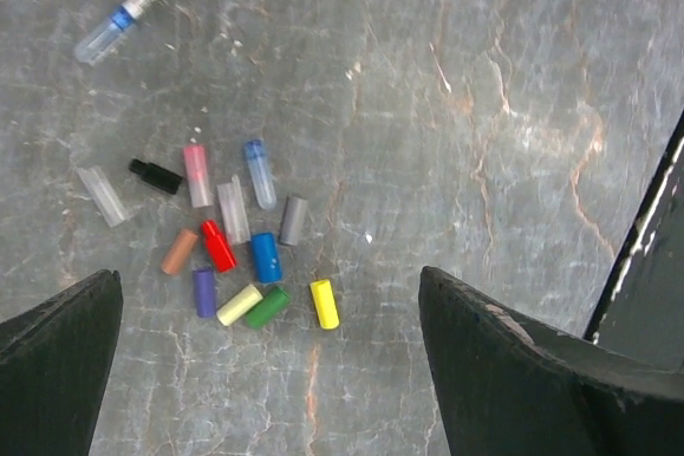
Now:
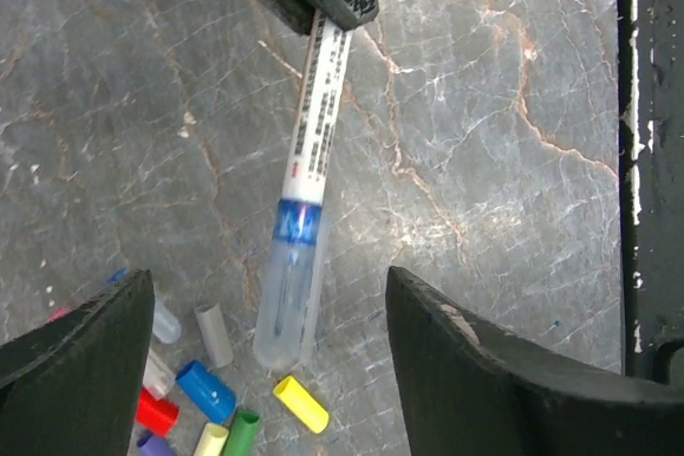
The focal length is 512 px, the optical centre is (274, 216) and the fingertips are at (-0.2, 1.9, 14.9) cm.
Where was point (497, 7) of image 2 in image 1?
[591, 104]
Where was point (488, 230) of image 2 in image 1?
[512, 250]
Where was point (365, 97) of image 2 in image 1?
[478, 116]
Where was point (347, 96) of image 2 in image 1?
[467, 108]
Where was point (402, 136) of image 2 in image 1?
[488, 154]
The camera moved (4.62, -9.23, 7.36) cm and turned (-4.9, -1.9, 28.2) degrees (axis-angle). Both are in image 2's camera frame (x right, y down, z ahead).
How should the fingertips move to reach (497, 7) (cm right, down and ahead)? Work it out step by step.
Match in image 1: (591, 104)
Lens distortion: small
With the camera's turn undone = (591, 104) rotated by (4.9, 1.9, -28.2) degrees = (519, -94)
Disparity in y = -94 - 7 = -101 px
Pixels from centre = -94 - 216 = -310 px
Depth = (focal length * move down - pixels from centre * move ahead) / disparity = (512 * (-9.23) - (-310) * 7.36) / (-101) = (-4725.76 - (-2281.6)) / (-101) = -2444.16 / (-101) = 24.2 cm
Right of the camera = (x - centre x) * depth / focal length = (497 - 274) * 24.2 / 512 = 10.5 cm
Down from the camera = (y - centre y) * depth / focal length = (7 - 216) * 24.2 / 512 = -9.9 cm
Offset = (right, down, depth) - fingertips = (10.5, -9.9, 24.2) - (-0.2, 1.9, 14.9) = (10.7, -11.8, 9.3) cm
Is that point where the fingertips would close? no
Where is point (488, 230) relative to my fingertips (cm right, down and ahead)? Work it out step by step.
Match in image 1: (512, 250)
Lens distortion: small
With the camera's turn undone = (512, 250) rotated by (4.9, 1.9, -28.2) degrees = (511, 85)
Disparity in y = 85 - 230 = -145 px
Pixels from centre = 85 - 216 = -131 px
Depth = (focal length * move down - pixels from centre * move ahead) / disparity = (512 * (-9.23) - (-131) * 7.36) / (-145) = (-4725.76 - (-964.16)) / (-145) = -3761.6 / (-145) = 25.9 cm
Right of the camera = (x - centre x) * depth / focal length = (488 - 274) * 25.9 / 512 = 10.8 cm
Down from the camera = (y - centre y) * depth / focal length = (230 - 216) * 25.9 / 512 = 0.7 cm
Offset = (right, down, depth) - fingertips = (10.8, 0.7, 25.9) - (-0.2, 1.9, 14.9) = (11.0, -1.2, 11.0) cm
Is that point where the fingertips would close? no
